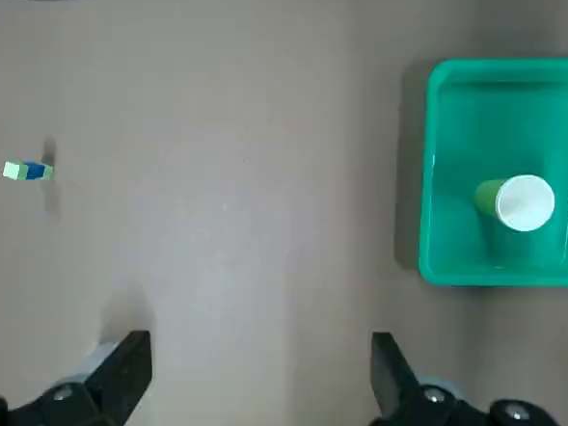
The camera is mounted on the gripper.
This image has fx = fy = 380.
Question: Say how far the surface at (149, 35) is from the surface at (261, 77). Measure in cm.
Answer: 18.1 cm

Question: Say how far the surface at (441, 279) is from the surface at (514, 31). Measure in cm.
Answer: 38.0 cm

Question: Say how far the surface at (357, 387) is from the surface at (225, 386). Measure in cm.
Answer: 22.5 cm

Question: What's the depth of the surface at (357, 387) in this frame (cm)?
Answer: 62.7 cm

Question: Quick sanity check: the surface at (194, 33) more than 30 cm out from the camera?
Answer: yes

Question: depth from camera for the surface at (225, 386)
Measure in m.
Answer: 0.636 m

